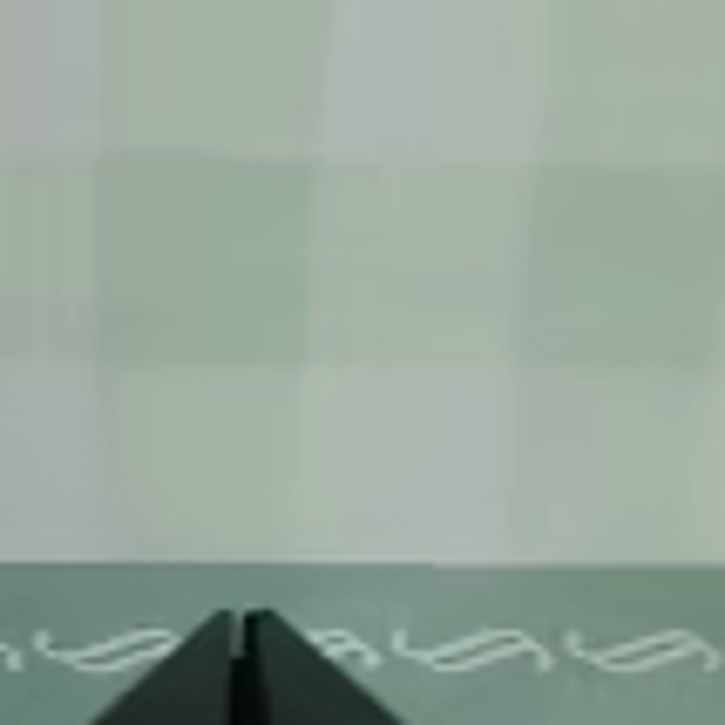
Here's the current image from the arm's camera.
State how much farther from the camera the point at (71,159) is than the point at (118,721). 5.6 in.
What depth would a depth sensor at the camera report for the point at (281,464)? 12.8 in.
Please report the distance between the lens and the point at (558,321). 12.9 in.
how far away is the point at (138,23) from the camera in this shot 11.5 in.
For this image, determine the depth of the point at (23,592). 12.7 in.
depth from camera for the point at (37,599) 12.8 in.
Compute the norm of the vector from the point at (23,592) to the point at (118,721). 6.9 in.
